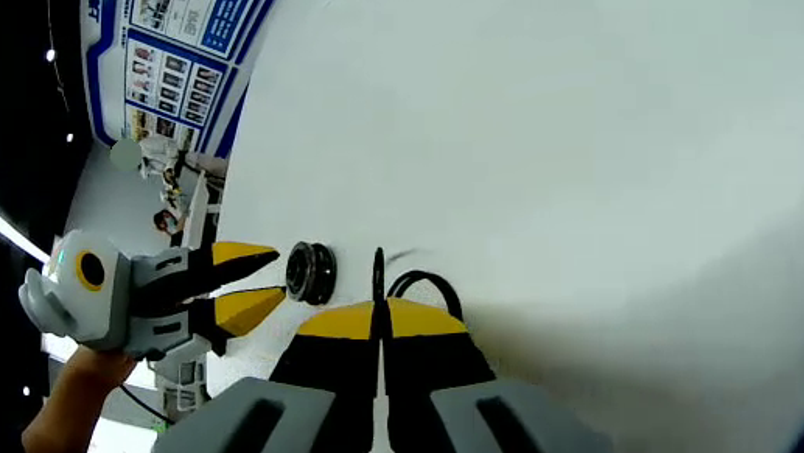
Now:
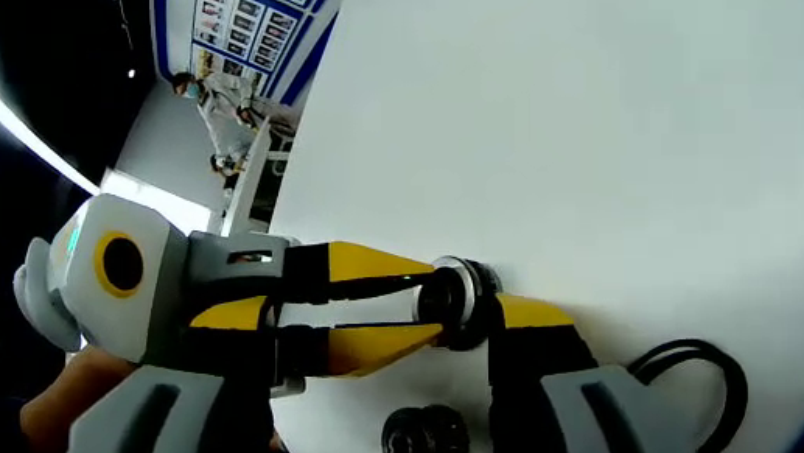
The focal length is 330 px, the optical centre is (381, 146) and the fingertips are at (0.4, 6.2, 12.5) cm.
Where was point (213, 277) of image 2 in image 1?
[148, 281]
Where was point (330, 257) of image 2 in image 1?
[213, 250]
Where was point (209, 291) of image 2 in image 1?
[146, 292]
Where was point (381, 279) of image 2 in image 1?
[243, 258]
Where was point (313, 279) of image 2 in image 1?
[205, 267]
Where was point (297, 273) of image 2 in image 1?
[196, 265]
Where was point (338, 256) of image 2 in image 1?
[219, 249]
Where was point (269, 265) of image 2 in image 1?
[180, 264]
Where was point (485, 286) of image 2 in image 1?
[322, 262]
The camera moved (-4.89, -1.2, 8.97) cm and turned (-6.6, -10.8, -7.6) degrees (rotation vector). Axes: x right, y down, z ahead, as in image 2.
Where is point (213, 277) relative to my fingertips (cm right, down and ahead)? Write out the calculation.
Match in image 1: (148, 281)
Lens distortion: too large to triangulate
Estimated depth ≈ 13.7 cm
Right of the camera ≈ -8.2 cm
Down from the camera ≈ 6.4 cm
From the fingertips = (right, down, depth) - fingertips = (-8.2, 6.4, 13.7) - (0.4, 6.2, 12.5) = (-8.6, 0.2, 1.2) cm
Is that point where the fingertips would close? no
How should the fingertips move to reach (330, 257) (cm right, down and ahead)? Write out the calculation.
Match in image 1: (213, 250)
Lens distortion: too large to triangulate
Estimated depth ≈ 14.1 cm
Right of the camera ≈ -2.3 cm
Down from the camera ≈ 5.0 cm
From the fingertips = (right, down, depth) - fingertips = (-2.3, 5.0, 14.1) - (0.4, 6.2, 12.5) = (-2.7, -1.2, 1.6) cm
Is that point where the fingertips would close? no
